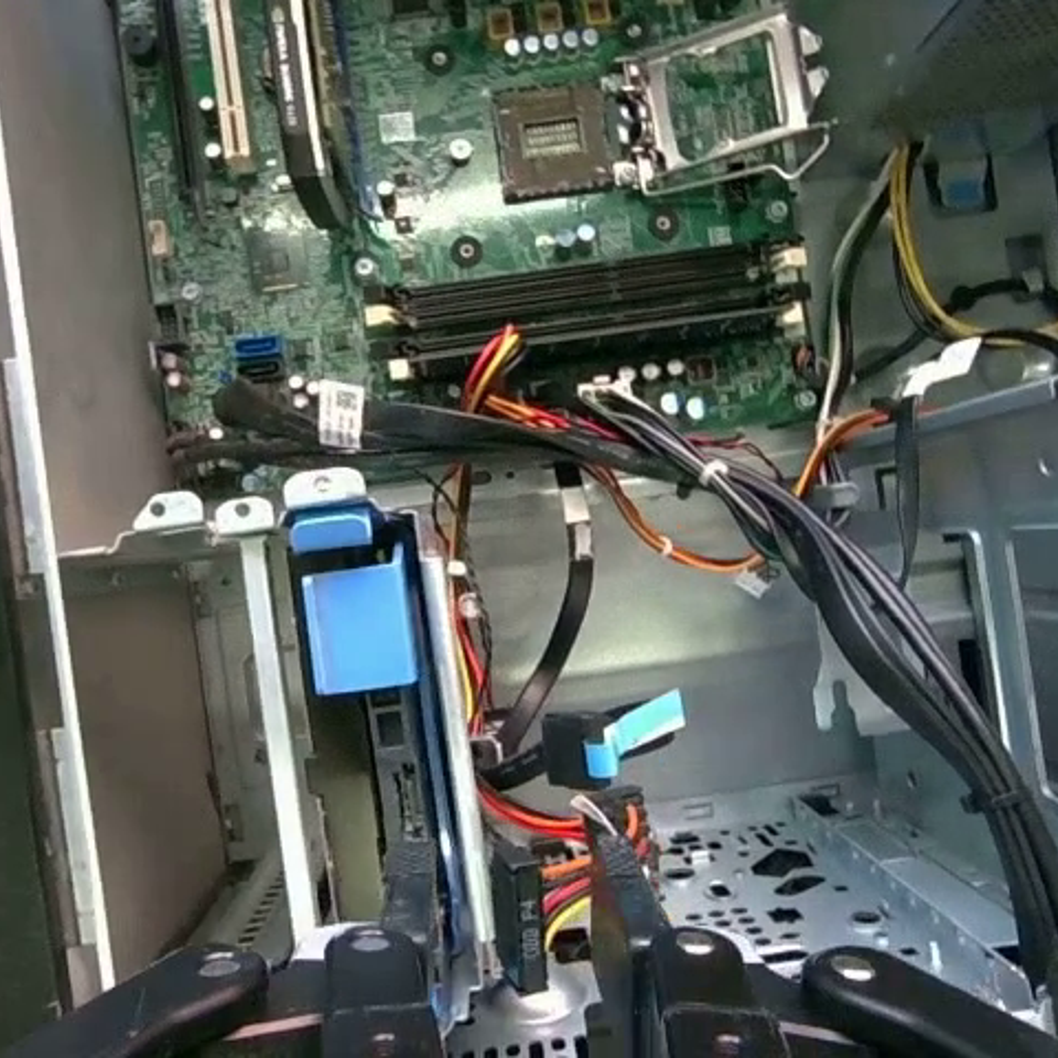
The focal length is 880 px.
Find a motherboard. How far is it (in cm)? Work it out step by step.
Location: (380, 181)
Opposite edges: (145, 218), (793, 215)
Size in pixels = √((793 - 145)² + (218 - 215)²) = 648 px
True size ≈ 24.4 cm
Depth = focal length × true size / size in pixels = 880 × 24.4 / 648 = 33.1 cm
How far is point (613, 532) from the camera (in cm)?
34.5
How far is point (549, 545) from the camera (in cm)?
34.4
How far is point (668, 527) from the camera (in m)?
0.342
